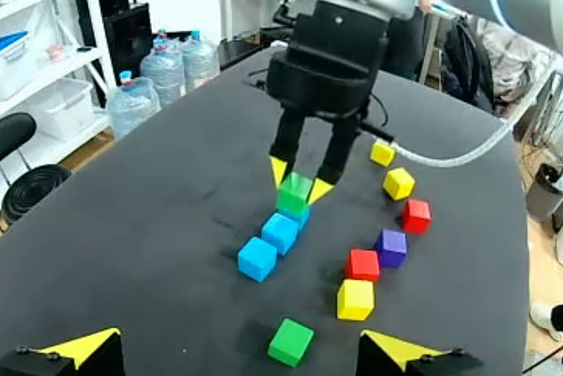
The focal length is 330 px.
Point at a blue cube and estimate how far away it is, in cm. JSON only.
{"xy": [257, 259], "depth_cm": 32.9}
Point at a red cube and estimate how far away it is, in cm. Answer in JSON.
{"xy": [364, 262], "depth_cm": 32.2}
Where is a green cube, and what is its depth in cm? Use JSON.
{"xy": [291, 341], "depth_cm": 27.0}
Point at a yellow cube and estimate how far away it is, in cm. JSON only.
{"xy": [356, 294], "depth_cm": 29.7}
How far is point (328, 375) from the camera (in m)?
0.272
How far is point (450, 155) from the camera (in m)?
0.497
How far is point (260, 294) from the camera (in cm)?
33.4
